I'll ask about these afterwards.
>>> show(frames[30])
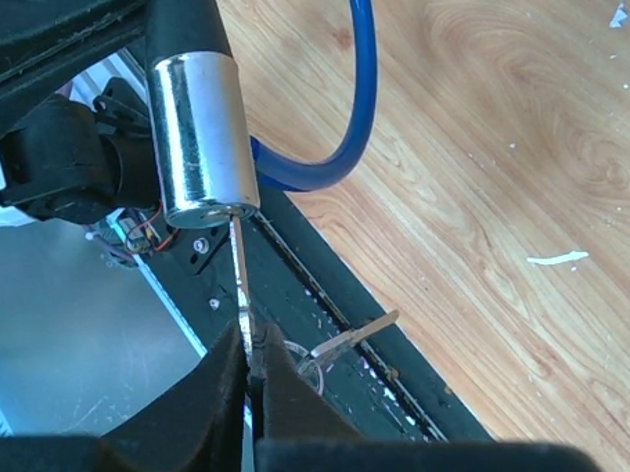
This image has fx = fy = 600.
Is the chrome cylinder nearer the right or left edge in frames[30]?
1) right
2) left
2
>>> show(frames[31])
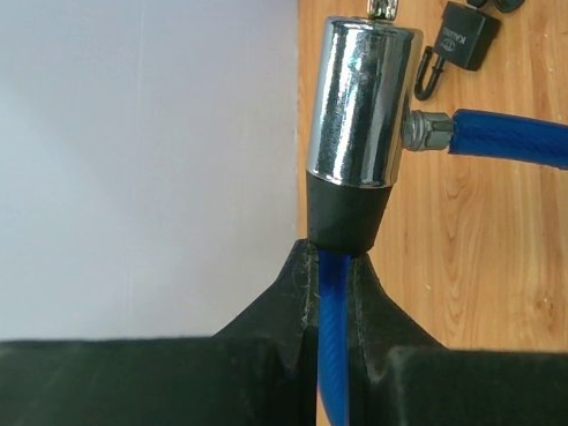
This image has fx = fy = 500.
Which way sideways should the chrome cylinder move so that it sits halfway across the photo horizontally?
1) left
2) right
1
